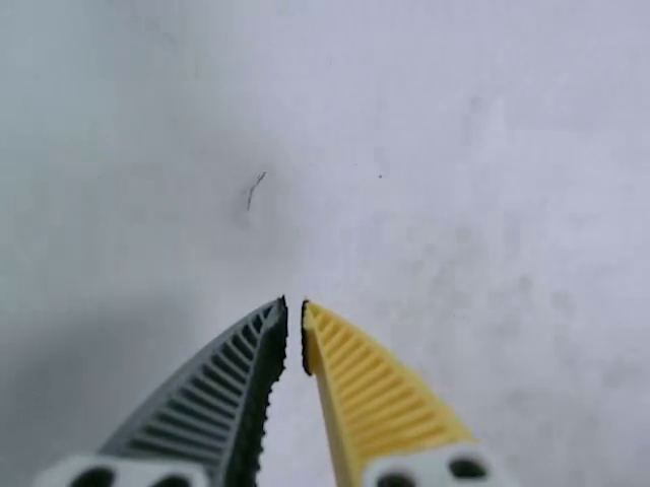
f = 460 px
Q1. How much distance separates the camera from pixel (x=511, y=241)?
(a) 82 mm (b) 350 mm (c) 39 mm (d) 169 mm
A1. (d)

Q2. Say whether pixel (x=79, y=141) is located less than 97 mm from the camera that shot this.
(a) Yes (b) No
A2. (b)

Q3. How far back from the lens is pixel (x=346, y=149)?
(a) 173 mm (b) 107 mm (c) 278 mm (d) 449 mm
A3. (a)

Q4. How far away does pixel (x=11, y=224) sit from the point where this was shot?
(a) 337 mm (b) 672 mm (c) 169 mm
A4. (c)

